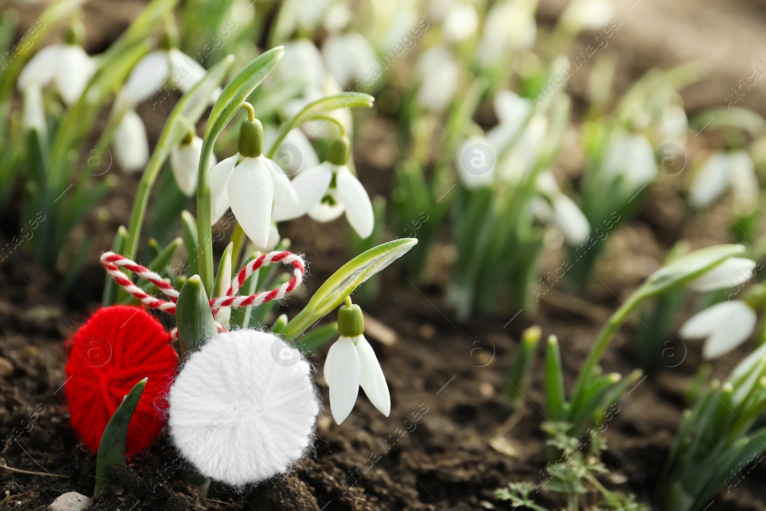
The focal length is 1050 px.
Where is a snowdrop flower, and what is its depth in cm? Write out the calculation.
Location: (250, 185)
Endpoints: (245, 119), (257, 245)
Apparent span = sqrt((257 - 245)^2 + (245 - 119)^2) = 127 px
True span: about 2.8 cm
Depth = focal length * true span / apparent span = 1050 * 2.8 / 127 = 23.1 cm
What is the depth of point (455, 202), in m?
0.405
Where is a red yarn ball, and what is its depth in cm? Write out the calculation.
Location: (118, 372)
Endpoints: (96, 450), (127, 306)
Apparent span = sqrt((127 - 96)^2 + (450 - 306)^2) = 147 px
True span: about 3.5 cm
Depth = focal length * true span / apparent span = 1050 * 3.5 / 147 = 25.0 cm
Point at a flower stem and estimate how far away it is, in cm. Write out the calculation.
Location: (605, 340)
Endpoints: (570, 400), (642, 287)
Apparent span = sqrt((642 - 570)^2 + (400 - 287)^2) = 134 px
True span: about 3.9 cm
Depth = focal length * true span / apparent span = 1050 * 3.9 / 134 = 30.6 cm
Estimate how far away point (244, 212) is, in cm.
23.6
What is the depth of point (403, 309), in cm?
40.5
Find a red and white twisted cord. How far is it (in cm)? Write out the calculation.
Location: (214, 302)
Endpoints: (115, 281), (302, 281)
Apparent span = 302 - 115 = 187 px
True span: about 4.3 cm
Depth = focal length * true span / apparent span = 1050 * 4.3 / 187 = 24.1 cm
